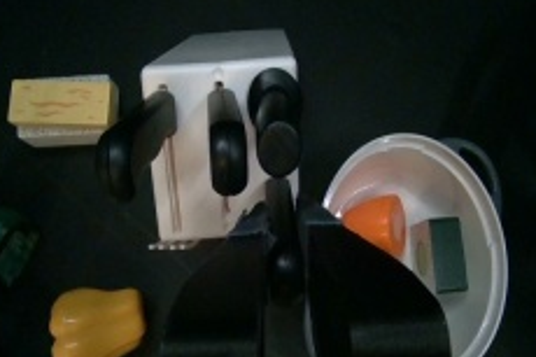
Prompt: What's the block at (439, 250)'s width? Measure in inches. Digits only.
Response: 1.4

Prompt: Estimate how far from the lens the block at (439, 250) is. Measure in inches. Digits only.
Response: 9.7

